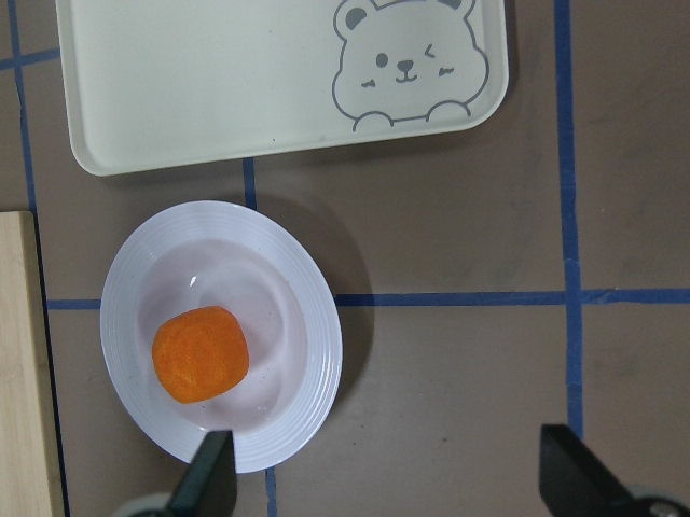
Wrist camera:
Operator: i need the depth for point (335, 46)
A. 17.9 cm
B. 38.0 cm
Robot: B
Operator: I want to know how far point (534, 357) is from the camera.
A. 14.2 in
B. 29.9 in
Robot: A
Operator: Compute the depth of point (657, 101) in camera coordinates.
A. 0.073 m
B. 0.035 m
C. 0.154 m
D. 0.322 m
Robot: D
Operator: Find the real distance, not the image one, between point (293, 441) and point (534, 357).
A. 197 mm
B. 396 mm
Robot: A
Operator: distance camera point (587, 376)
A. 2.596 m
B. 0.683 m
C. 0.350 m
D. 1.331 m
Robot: C
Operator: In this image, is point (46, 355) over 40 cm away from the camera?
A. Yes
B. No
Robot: A
